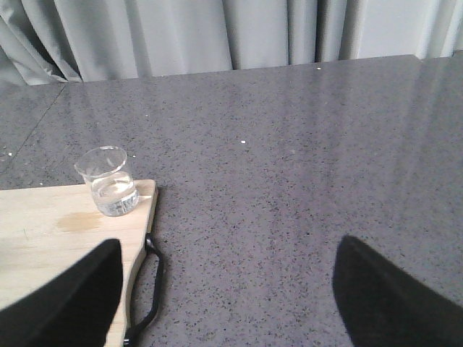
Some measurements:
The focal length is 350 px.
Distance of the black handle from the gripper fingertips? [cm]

20.9 cm

